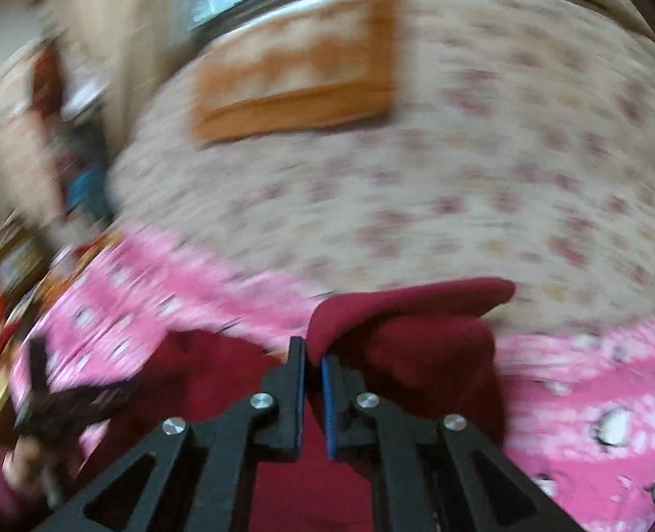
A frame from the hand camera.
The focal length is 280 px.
Which one is farther, camera-wise: the spot at [337, 273] or the spot at [502, 376]?
spot at [337, 273]
Looking at this photo, is the spot at [320, 82] or the spot at [160, 126] farther from where the picture was taken?
spot at [160, 126]
quick check: the spot at [281, 162] or the spot at [392, 477] closer to cam?
spot at [392, 477]
Estimate depth: the spot at [341, 141]. Use cm. Round it.
36
